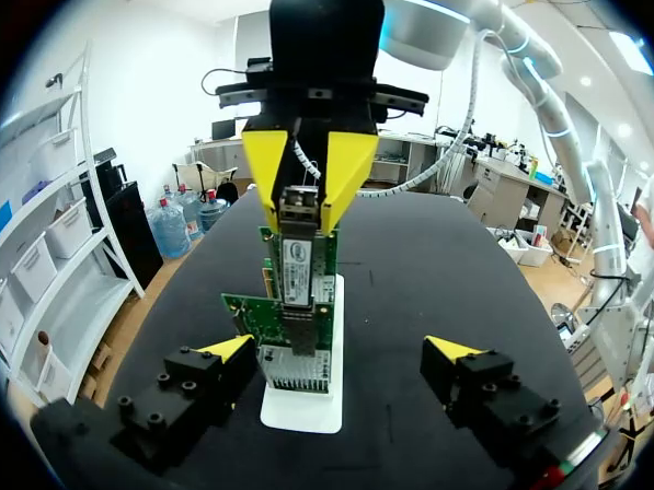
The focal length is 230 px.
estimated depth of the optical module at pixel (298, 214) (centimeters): 10
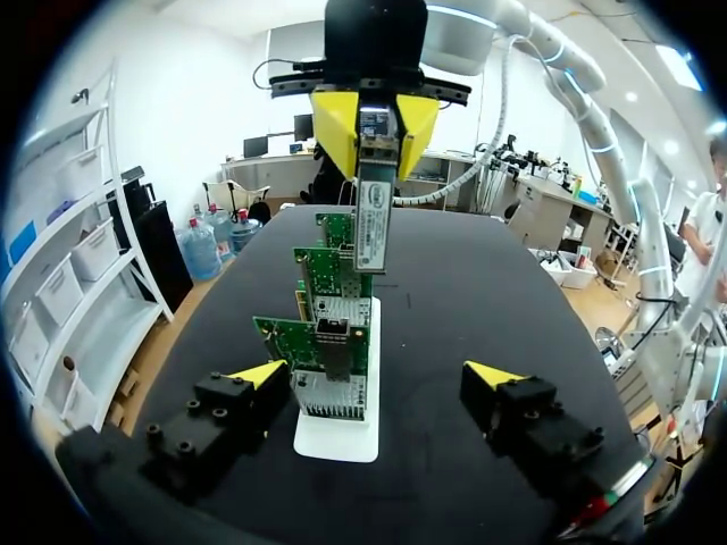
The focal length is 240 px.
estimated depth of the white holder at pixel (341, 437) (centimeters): 19
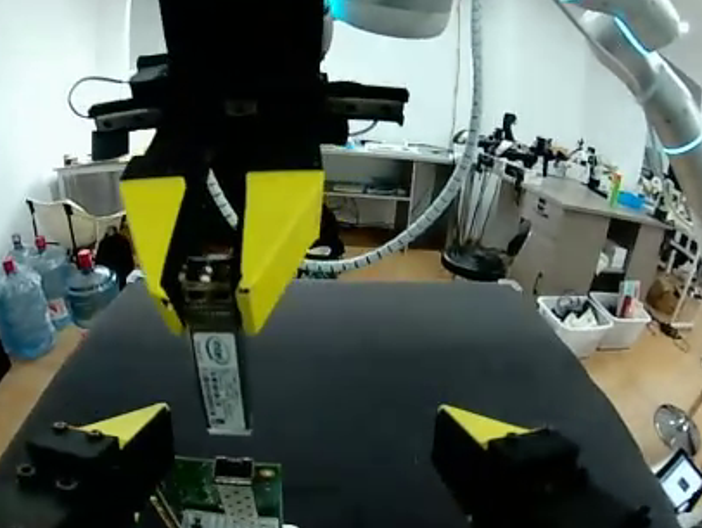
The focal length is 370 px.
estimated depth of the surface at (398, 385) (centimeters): 39
